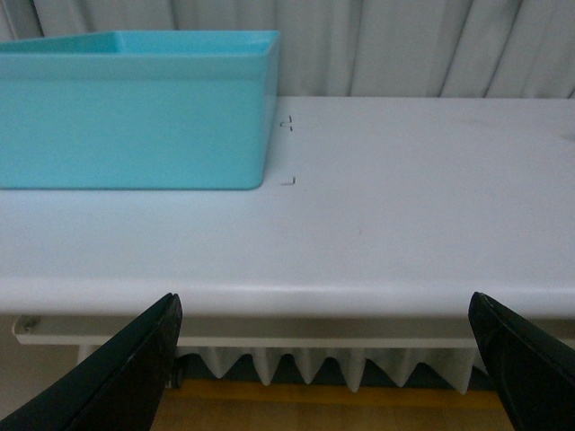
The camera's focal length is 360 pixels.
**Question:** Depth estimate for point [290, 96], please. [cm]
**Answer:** Point [290, 96] sits about 60 cm away.

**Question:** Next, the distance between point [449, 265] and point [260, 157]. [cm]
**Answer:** Looks like 18 cm.

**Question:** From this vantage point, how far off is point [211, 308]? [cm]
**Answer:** Point [211, 308] sits about 23 cm away.

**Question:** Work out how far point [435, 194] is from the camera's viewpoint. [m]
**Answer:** Maybe 0.34 m.

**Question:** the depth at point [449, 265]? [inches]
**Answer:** Roughly 10 in from the viewpoint.

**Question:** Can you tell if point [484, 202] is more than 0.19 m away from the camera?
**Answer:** yes

